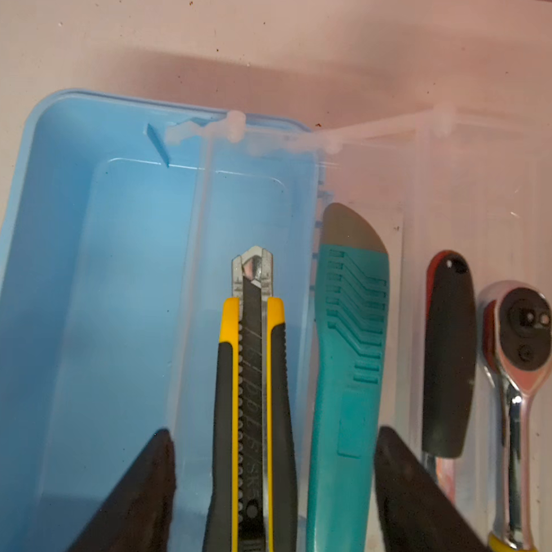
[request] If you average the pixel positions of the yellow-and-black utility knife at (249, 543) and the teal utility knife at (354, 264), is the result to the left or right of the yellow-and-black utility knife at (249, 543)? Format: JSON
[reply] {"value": "right"}
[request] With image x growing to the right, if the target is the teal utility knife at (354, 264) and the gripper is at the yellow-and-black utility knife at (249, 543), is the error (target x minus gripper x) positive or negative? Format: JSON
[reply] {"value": "positive"}
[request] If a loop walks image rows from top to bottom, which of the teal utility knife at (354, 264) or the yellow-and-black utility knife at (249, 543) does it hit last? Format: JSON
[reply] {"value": "the yellow-and-black utility knife"}
